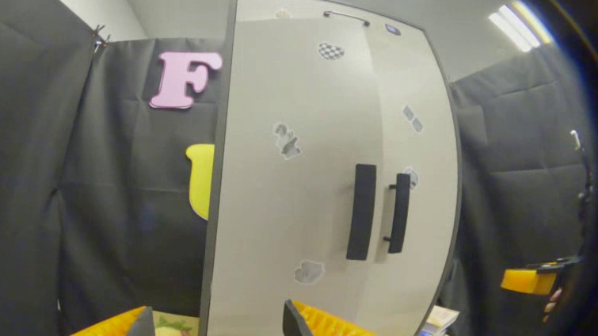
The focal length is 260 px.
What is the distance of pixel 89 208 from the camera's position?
2.327 ft

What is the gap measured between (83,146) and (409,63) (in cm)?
120.0

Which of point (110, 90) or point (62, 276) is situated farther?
point (110, 90)

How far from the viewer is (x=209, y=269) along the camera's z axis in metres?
0.39

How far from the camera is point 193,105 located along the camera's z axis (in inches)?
37.66

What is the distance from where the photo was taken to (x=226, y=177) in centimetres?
41.0

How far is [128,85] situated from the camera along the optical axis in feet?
2.89

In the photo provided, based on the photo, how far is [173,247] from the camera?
820 millimetres

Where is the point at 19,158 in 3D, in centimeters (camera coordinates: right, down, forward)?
(-91.1, -6.1, 45.2)

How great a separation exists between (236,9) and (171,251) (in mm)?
943

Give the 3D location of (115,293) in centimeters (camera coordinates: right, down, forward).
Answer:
(-67.6, 57.0, 67.6)

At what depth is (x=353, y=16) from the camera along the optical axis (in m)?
0.59

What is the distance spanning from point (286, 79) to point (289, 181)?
217mm

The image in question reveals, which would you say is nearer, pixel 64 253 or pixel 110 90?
pixel 64 253

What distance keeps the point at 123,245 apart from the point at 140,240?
7.8 cm

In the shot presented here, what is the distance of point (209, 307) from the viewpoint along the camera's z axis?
37.2cm

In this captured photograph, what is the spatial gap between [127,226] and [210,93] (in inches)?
28.23

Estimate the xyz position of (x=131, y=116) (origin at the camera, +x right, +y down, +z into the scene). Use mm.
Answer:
(-670, -258, 859)

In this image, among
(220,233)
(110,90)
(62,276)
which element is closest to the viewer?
(220,233)

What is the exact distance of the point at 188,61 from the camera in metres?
0.99

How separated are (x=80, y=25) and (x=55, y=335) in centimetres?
165.3

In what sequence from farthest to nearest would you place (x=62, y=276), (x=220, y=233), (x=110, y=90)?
(x=110, y=90)
(x=62, y=276)
(x=220, y=233)
